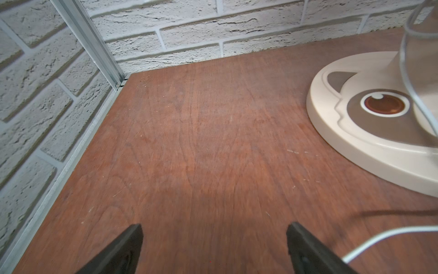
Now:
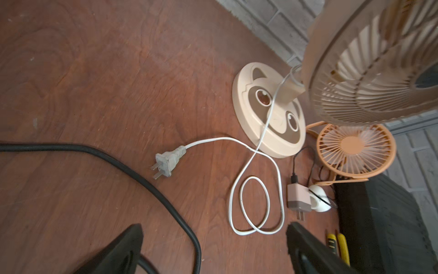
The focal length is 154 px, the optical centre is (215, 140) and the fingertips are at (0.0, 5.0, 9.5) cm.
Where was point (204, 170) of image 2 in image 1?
out of view
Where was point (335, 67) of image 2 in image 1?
out of view
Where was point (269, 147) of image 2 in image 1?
out of view
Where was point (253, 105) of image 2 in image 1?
[374, 129]
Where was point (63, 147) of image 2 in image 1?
out of view
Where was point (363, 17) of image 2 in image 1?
out of view
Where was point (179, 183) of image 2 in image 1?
out of view
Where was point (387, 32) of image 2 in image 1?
out of view
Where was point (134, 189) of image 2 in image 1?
out of view
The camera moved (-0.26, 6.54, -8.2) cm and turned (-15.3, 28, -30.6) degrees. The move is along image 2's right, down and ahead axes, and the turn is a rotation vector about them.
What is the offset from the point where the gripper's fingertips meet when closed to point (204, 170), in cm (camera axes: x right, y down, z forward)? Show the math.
Same point in image 1: out of view, so can't triangulate
Depth ≈ 22.7 cm
Right of the camera ≈ -1.7 cm
Down from the camera ≈ 4.1 cm
Offset = (right, down, depth) - fingertips = (-1.7, 4.1, 22.7) - (0.0, 5.0, 9.5) = (-1.7, -0.9, 13.2) cm
Between the fingers? no
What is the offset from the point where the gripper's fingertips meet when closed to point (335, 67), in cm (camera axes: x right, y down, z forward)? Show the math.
Same point in image 1: out of view, so can't triangulate
Depth ≈ 16.8 cm
Right of the camera ≈ 13.2 cm
Down from the camera ≈ -7.6 cm
Offset = (right, down, depth) - fingertips = (13.2, -7.6, 16.8) - (0.0, 5.0, 9.5) = (13.2, -12.6, 7.3) cm
Between the fingers? no
